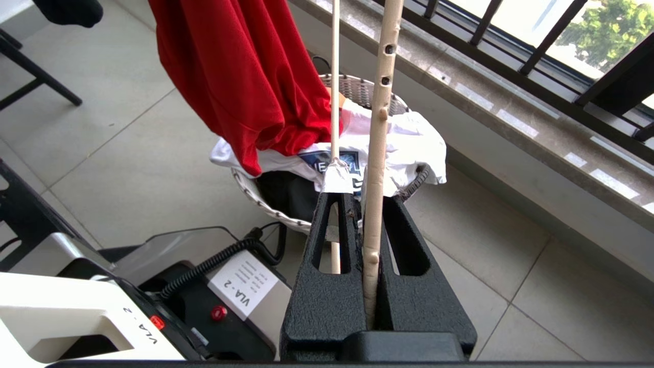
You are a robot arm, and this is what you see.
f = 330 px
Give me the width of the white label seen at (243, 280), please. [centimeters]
I'd say 10.0 centimetres.
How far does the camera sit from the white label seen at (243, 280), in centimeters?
63.7 centimetres.
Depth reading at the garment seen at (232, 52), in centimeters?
35.9 centimetres from the camera.
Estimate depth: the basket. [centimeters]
It's 73.0 centimetres away.
